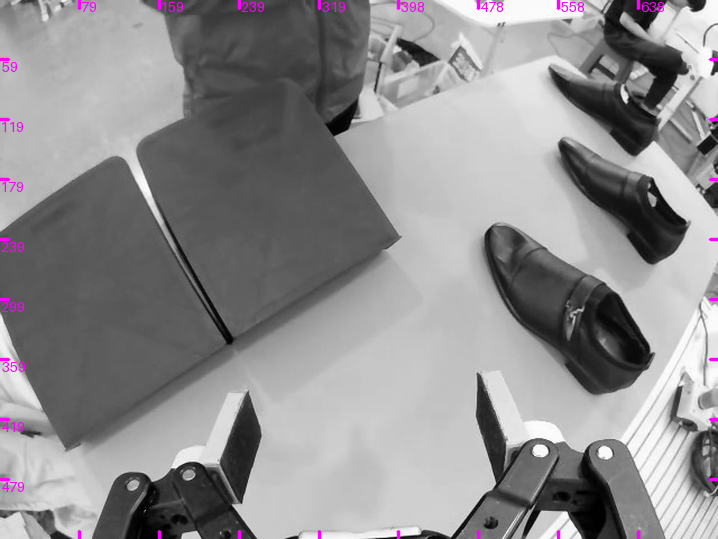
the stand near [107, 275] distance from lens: 0.36 m.
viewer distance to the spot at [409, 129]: 0.61 m.
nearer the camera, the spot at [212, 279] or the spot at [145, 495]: The spot at [145, 495].
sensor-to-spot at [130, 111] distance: 1.78 m.
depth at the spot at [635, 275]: 0.56 m.
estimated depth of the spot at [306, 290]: 0.41 m.
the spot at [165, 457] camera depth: 0.37 m.
